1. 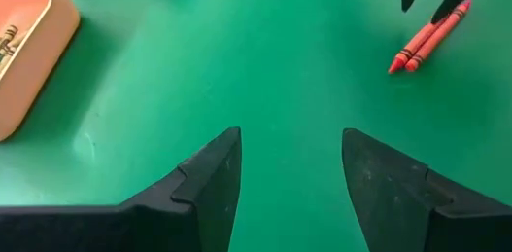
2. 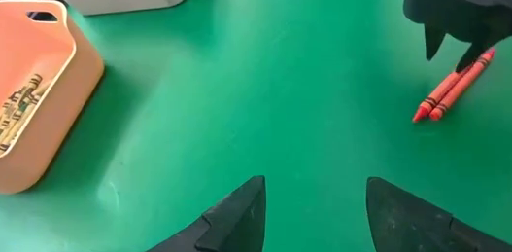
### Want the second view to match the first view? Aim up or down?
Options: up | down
down

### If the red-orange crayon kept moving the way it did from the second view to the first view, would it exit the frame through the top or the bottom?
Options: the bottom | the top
the top

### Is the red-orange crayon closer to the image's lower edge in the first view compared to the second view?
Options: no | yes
no

